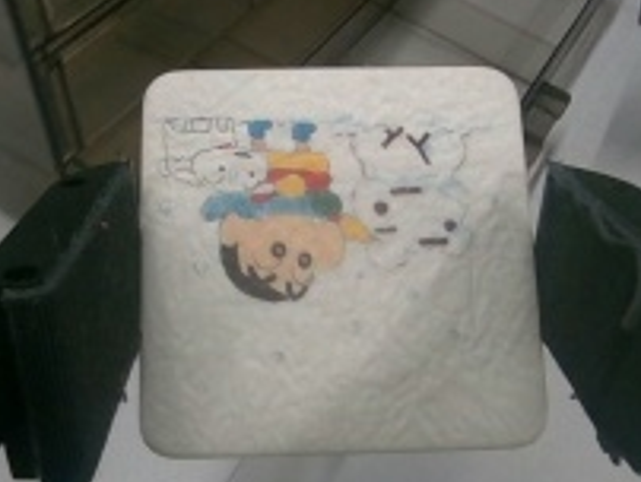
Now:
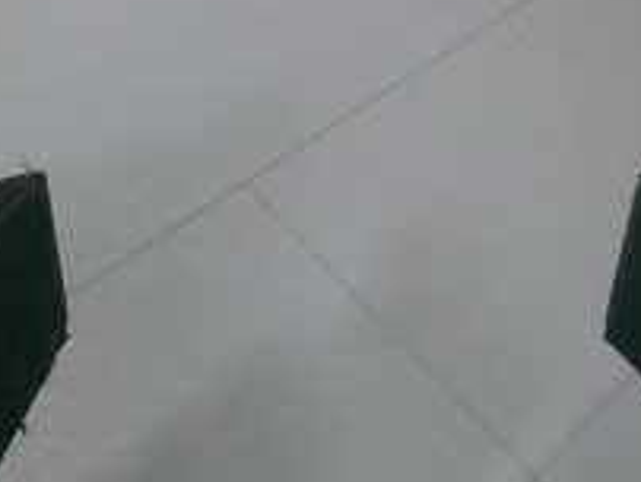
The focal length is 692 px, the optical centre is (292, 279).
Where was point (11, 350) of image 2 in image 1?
on the gripper
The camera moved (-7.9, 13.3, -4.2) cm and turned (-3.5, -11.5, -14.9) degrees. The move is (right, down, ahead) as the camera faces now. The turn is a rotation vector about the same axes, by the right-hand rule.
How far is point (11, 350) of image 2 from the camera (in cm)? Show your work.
Match in image 1: it moves with the camera, so can't triangulate
Estimated depth ≈ 8.5 cm
